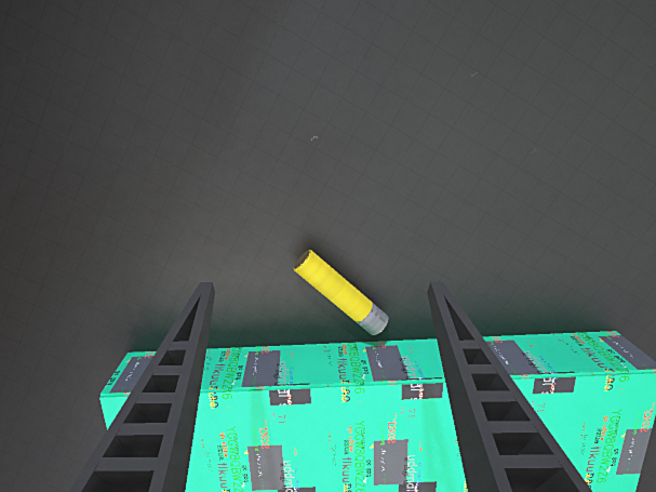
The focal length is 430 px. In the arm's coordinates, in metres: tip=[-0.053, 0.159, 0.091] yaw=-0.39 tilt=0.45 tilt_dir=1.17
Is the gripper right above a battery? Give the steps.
Battery: at (340, 292)
Spot straight below the gripper: (315, 222)
Error right in the picture ≈ 0.009 m
Error up in the picture ≈ -0.025 m
Picture right, in the arm's axes = (cos(yaw), sin(yaw)) = (cos(-0.39), sin(-0.39)) = (0.925, -0.380)
Picture up, in the arm's axes = (-sin(yaw), cos(yaw)) = (0.380, 0.925)
Move = error right * picture right + error up * picture up = 0.009 * (0.925, -0.380) + (-0.025) * (0.380, 0.925) = (-0.001, -0.027) m
Goal = tip + move = (-0.053, 0.159) + (-0.001, -0.027) = (-0.054, 0.132) m
Length of the move = sqrt((-0.001)^2 + (-0.027)^2) = 0.027 m
Lined up (within 0.02 m)? 0.027 >= 0.02, so no
